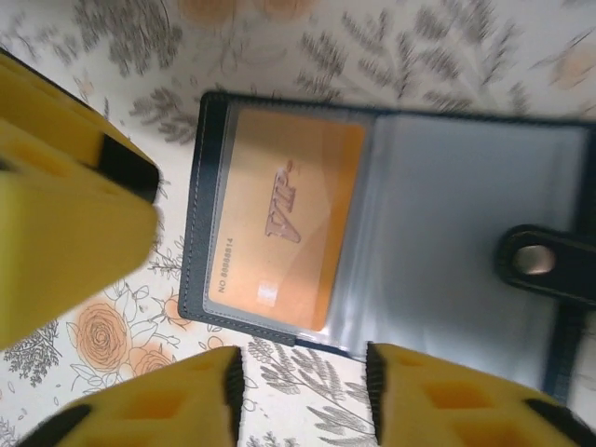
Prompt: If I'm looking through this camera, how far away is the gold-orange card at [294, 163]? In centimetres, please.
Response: Approx. 15.0 cm

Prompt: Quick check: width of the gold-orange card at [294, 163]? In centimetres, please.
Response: Approx. 5.4 cm

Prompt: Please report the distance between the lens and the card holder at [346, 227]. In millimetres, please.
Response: Approx. 146 mm

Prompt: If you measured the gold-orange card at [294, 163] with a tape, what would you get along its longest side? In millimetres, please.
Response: Approx. 85 mm

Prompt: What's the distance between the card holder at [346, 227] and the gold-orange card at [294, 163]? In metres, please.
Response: Approx. 0.034 m

